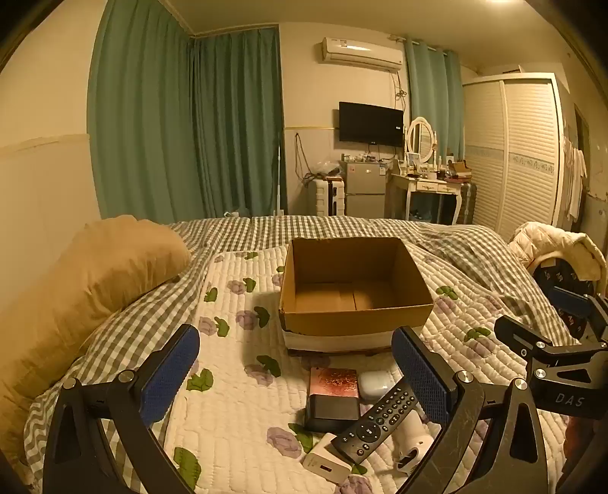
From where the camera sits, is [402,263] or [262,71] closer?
[402,263]

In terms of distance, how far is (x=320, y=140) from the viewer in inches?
85.44

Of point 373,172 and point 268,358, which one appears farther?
point 373,172

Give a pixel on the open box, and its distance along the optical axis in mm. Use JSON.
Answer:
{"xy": [357, 289], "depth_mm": 472}

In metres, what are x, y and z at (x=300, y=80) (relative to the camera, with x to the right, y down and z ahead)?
(0.054, -1.855, 1.894)

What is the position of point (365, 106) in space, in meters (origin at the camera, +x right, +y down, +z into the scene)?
(0.727, -1.577, 1.957)

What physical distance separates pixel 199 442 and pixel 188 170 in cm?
224.0

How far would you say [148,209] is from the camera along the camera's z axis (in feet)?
4.27

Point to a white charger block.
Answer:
(327, 462)

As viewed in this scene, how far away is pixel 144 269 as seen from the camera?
1.004ft

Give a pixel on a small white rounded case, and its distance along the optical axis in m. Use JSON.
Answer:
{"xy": [376, 384], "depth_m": 0.290}

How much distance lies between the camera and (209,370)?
25.3cm

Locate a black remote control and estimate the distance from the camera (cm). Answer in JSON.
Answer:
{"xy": [374, 424], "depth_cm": 20.2}

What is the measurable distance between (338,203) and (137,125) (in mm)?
1747

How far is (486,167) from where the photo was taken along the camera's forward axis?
179.6 cm

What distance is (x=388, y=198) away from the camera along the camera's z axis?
2312mm

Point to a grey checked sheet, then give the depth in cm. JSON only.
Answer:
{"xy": [125, 338], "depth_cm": 23.0}

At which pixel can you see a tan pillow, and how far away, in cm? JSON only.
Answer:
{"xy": [95, 274], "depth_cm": 23.8}

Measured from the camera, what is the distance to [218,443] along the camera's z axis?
16.5 centimetres

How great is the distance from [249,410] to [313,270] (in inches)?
11.93

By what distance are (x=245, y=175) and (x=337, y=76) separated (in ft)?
4.86

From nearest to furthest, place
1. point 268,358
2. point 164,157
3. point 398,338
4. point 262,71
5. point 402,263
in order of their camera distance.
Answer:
1. point 398,338
2. point 268,358
3. point 402,263
4. point 164,157
5. point 262,71

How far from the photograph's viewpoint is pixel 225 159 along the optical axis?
2230 mm
